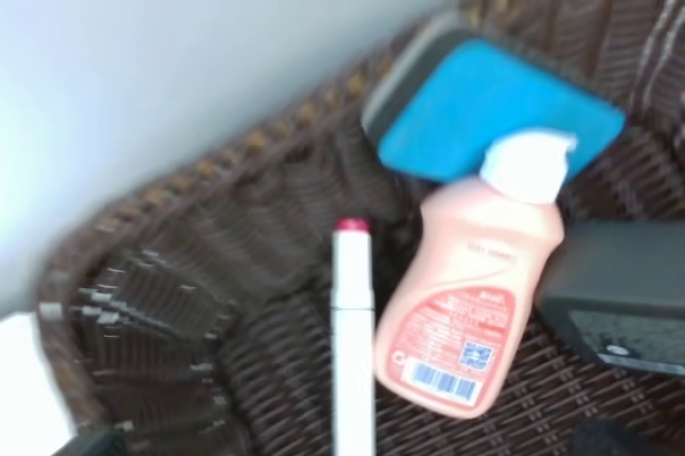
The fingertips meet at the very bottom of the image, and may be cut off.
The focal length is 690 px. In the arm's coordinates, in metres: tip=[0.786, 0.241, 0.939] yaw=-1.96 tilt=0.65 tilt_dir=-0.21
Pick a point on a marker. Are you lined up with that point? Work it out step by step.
Marker: at (353, 363)
Going straight down, the gripper lands at: (390, 439)
Gap right in the image ~ -0.013 m
Gap up in the image ~ 0.030 m
Image right, in the arm's axes = (cos(yaw), sin(yaw)) = (cos(-1.96), sin(-1.96)) = (-0.379, -0.925)
Image up, in the arm's axes = (-sin(yaw), cos(yaw)) = (0.925, -0.379)
Move = gap right * image right + gap up * image up = -0.013 * (-0.379, -0.925) + 0.030 * (0.925, -0.379) = (0.033, 0.001) m
New position = tip + move = (0.786, 0.241) + (0.033, 0.001) = (0.819, 0.242) m
Length of the move = sqrt(0.033**2 + 0.001**2) = 0.033 m
Lined up (within 0.02 m)? 0.033 >= 0.02, so no
